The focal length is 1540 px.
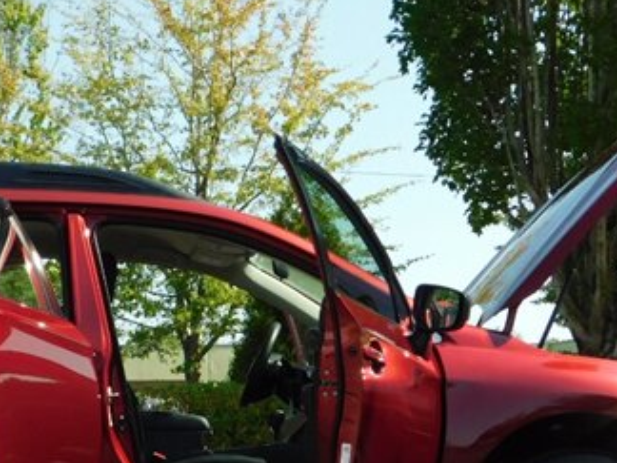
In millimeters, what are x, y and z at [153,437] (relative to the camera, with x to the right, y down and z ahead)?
(-756, 1006, 7457)

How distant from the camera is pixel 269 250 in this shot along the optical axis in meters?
6.53

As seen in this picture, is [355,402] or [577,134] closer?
[355,402]

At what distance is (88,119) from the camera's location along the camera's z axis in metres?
30.8

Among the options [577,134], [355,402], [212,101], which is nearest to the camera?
[355,402]

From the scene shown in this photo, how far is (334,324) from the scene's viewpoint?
239 inches

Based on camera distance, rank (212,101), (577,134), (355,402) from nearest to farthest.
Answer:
(355,402) < (577,134) < (212,101)

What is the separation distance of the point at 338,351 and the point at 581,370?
42.2 inches

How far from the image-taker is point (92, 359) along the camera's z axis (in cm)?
598

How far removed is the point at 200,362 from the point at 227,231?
22.9 metres

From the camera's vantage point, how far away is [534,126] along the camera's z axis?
20.5m

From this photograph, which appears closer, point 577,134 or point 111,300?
point 111,300

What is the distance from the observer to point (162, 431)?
7.50 metres

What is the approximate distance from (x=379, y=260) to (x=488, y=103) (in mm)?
15264

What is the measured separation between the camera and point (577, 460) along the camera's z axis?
20.6 feet

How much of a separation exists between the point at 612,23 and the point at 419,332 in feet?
45.6

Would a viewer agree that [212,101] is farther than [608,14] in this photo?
Yes

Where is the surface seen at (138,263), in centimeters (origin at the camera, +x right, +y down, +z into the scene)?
(-82, 15, 735)

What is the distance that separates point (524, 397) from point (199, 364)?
22238 millimetres

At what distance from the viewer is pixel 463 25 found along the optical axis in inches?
822

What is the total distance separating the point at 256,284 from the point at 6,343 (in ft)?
4.91

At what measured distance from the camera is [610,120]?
18.8 meters

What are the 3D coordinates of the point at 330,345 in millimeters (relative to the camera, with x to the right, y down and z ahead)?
(88, 458, 6183)
